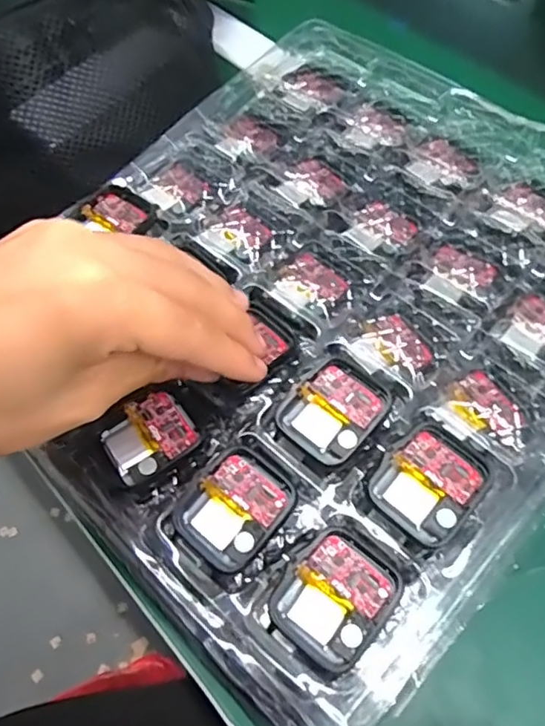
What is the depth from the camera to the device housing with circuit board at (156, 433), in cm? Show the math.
Edge pixels: (110, 461), (185, 410)
Actual span across the view ≈ 3.8 cm
Span in the image = √((185 − 110)² + (461 − 410)²) = 91 px
Focal length ≈ 580 px
Depth = focal length × actual span ÷ span in the image = 580 × 3.8 ÷ 91 = 24.2 cm
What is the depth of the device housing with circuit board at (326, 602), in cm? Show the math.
Edge pixels: (371, 556), (298, 647)
Actual span across the view ≈ 4.3 cm
Span in the image = √((371 − 298)² + (647 − 556)²) = 117 px
Depth = focal length × actual span ÷ span in the image = 580 × 4.3 ÷ 117 = 21.3 cm
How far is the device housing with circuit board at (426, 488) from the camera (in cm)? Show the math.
Edge pixels: (382, 463), (460, 523)
Actual span across the view ≈ 3.8 cm
Span in the image = √((460 − 382)² + (523 − 463)²) = 98 px
Depth = focal length × actual span ÷ span in the image = 580 × 3.8 ÷ 98 = 22.5 cm
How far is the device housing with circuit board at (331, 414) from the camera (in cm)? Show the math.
Edge pixels: (360, 376), (302, 448)
Actual span across the view ≈ 3.9 cm
Span in the image = √((360 − 302)² + (448 − 376)²) = 92 px
Depth = focal length × actual span ÷ span in the image = 580 × 3.9 ÷ 92 = 24.6 cm
